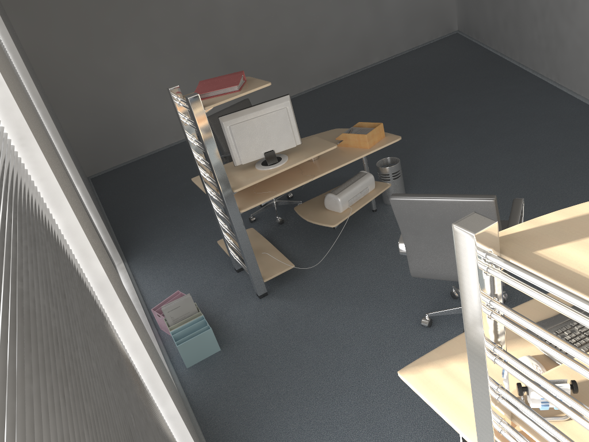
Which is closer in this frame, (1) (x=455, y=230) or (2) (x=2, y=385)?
(2) (x=2, y=385)

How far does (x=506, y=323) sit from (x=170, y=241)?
415 centimetres

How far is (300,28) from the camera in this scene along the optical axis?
8.05 meters

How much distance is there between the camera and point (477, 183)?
14.7 feet

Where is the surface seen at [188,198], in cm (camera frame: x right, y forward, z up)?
(-120, 581, 25)

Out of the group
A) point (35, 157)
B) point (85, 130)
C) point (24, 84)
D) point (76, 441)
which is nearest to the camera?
point (76, 441)

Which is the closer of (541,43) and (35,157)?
(35,157)

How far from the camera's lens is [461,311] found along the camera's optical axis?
305cm

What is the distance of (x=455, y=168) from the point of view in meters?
4.82

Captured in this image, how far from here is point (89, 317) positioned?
139 centimetres

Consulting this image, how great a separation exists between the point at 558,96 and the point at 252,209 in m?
3.63

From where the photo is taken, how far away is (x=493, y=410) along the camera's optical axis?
1.42 m

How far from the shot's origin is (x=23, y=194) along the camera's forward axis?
4.21ft

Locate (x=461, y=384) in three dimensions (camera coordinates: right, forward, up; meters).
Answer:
(0.59, 1.81, -0.58)

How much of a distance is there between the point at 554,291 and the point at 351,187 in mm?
3057

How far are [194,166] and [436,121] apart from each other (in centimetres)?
309

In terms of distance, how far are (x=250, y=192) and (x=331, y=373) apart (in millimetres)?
1415

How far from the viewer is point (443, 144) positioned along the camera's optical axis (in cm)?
535

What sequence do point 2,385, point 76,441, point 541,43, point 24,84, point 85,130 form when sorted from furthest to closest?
1. point 85,130
2. point 541,43
3. point 24,84
4. point 76,441
5. point 2,385

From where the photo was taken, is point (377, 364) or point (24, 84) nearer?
point (377, 364)

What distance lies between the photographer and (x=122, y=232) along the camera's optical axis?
18.0 feet

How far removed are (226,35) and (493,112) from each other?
4.02 m

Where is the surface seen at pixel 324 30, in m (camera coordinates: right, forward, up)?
(0.49, 8.25, 3.08)
